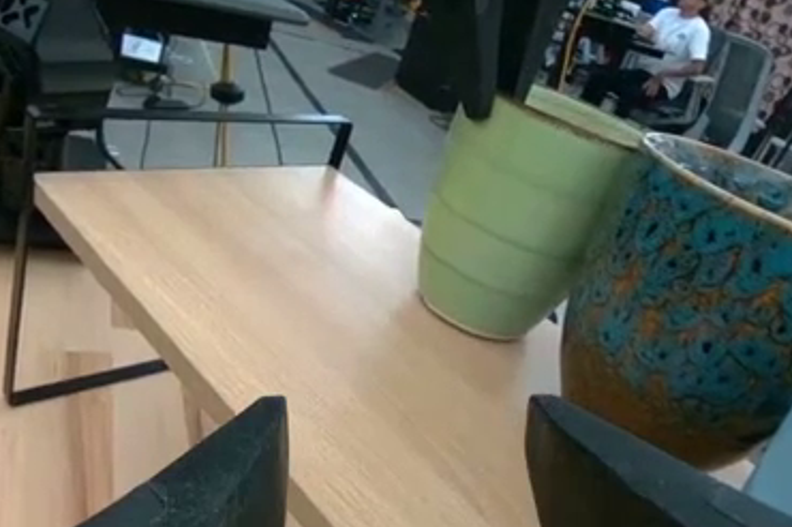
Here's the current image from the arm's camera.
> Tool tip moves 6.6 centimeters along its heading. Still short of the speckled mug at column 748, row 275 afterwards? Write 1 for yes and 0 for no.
1
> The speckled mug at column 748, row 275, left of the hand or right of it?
My answer: right.
